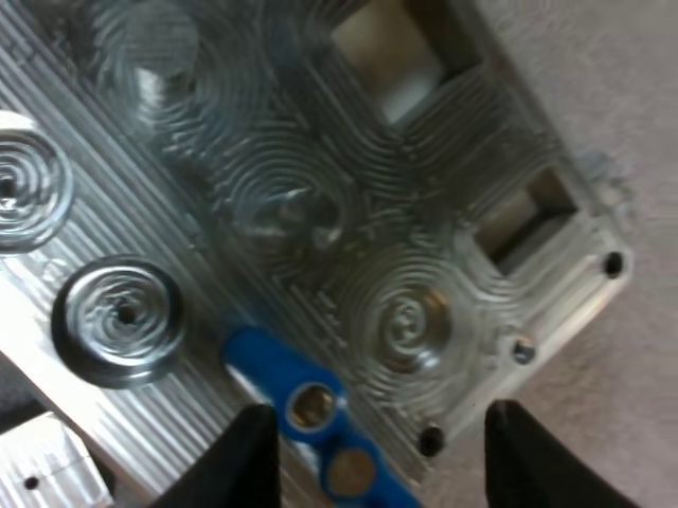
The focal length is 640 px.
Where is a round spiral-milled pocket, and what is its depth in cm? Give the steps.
Pixel: (36, 174)
Edges: (37, 124), (37, 247)
Span in pixels = 247 − 124 = 123 px
Actual span ≈ 3.4 cm
Distance = focal length × actual span / span in pixels = 640 × 3.4 / 123 = 17.7 cm
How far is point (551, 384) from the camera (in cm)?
30.8
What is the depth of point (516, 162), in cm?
22.8
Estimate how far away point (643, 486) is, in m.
0.330
